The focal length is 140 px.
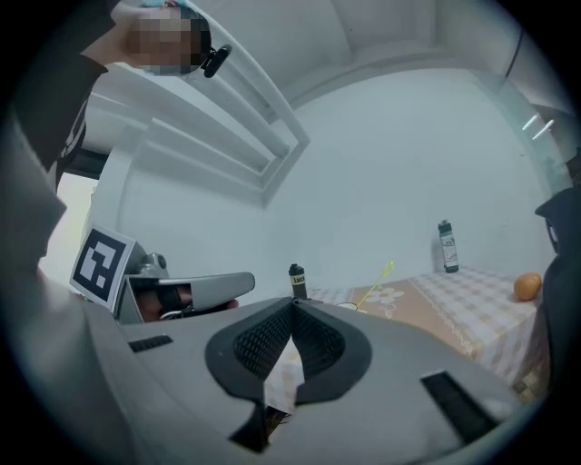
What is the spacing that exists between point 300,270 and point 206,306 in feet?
2.12

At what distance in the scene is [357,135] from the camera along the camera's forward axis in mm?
819

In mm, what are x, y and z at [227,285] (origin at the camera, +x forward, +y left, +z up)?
(135, 69, -59)

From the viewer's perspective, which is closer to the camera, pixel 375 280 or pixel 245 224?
pixel 375 280

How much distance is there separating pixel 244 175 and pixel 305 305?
1160 mm

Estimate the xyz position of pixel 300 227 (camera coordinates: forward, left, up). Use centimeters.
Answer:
(97.9, -7.1, 2.6)

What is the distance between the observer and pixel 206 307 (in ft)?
0.37

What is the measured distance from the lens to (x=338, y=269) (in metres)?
0.82

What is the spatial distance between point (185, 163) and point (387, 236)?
1259mm

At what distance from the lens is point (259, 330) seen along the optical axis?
0.219 ft

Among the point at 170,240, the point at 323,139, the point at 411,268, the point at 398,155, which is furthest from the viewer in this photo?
the point at 323,139

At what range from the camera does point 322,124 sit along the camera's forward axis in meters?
0.96

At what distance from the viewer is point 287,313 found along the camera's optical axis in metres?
0.10

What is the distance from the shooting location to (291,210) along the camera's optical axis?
40.56 inches

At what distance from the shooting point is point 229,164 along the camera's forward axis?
3.087ft

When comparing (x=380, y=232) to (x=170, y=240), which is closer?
(x=170, y=240)

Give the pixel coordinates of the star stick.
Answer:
[384,272]

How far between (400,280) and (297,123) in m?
1.20
